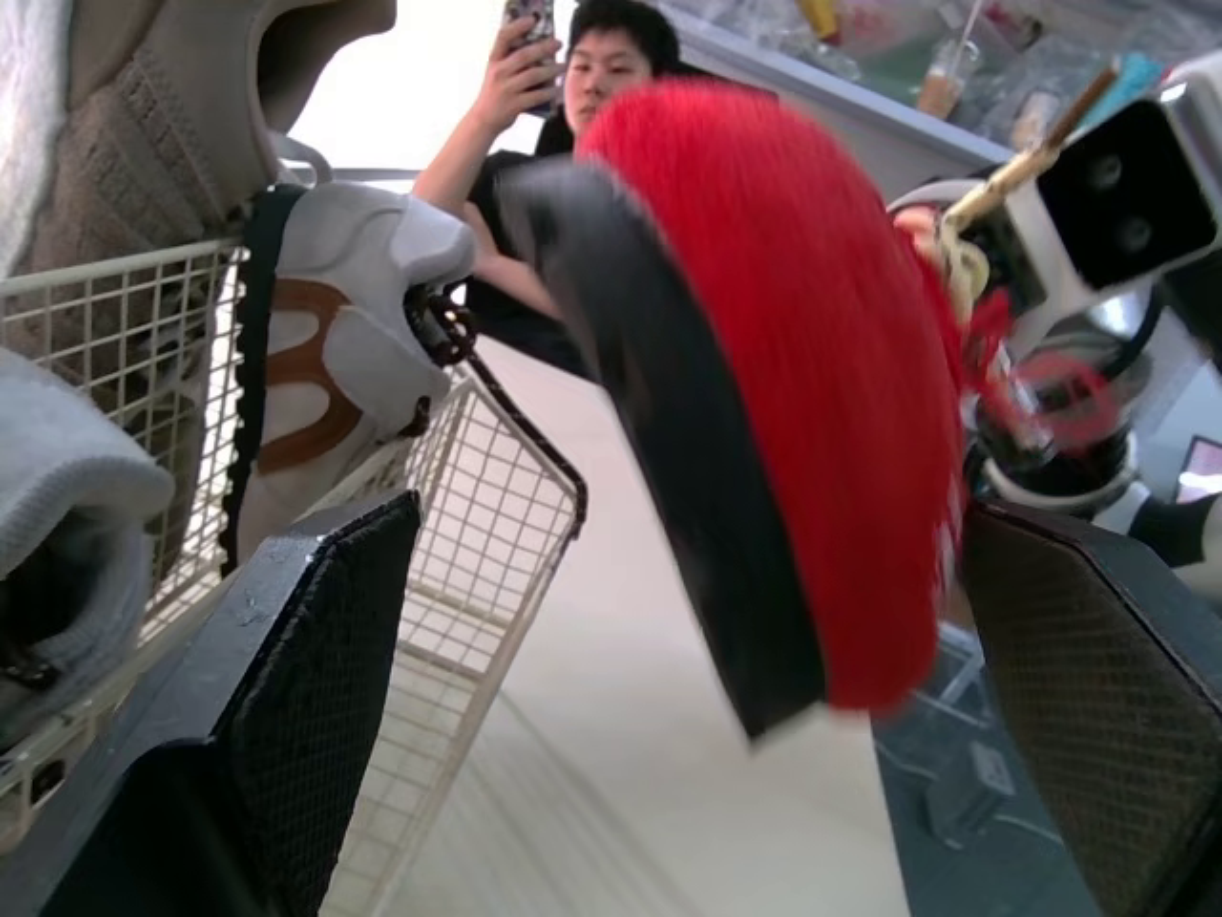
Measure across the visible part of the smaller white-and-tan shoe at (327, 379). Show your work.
Actual size ≈ 6.5 cm
Edge pixels: (238, 370), (447, 391)
Apparent size = √((447 − 238)² + (391 − 370)²) = 210 px
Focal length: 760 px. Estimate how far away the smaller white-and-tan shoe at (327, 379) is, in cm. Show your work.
Distance = focal length × actual size ÷ apparent size = 760 × 6.5 ÷ 210 = 23.5 cm
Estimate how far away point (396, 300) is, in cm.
22.9
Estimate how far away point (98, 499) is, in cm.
12.2
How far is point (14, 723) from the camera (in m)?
0.124
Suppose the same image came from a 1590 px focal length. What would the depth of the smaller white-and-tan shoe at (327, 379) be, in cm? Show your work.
Distance = focal length × actual size ÷ apparent size = 1590 × 6.5 ÷ 210 = 49.2 cm
